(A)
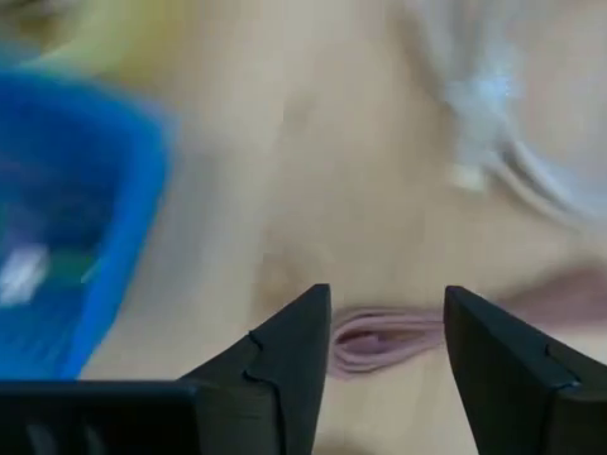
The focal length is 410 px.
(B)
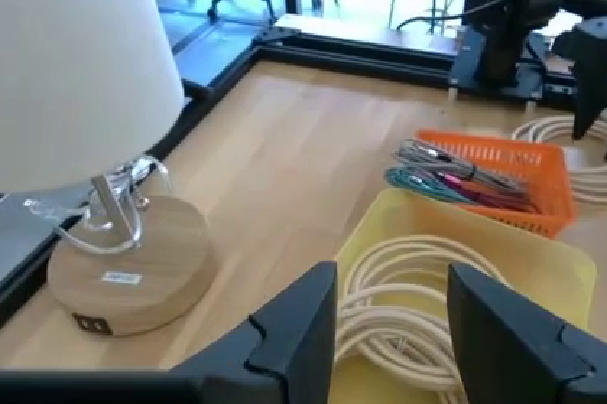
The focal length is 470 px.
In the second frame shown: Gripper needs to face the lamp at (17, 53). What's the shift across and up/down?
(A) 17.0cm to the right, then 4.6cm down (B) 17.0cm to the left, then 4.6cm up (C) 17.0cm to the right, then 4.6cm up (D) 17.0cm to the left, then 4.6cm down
(B)
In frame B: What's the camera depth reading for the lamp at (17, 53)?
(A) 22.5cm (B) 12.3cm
(A)
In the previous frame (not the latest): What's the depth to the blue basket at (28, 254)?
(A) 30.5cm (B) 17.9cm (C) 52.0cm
(B)
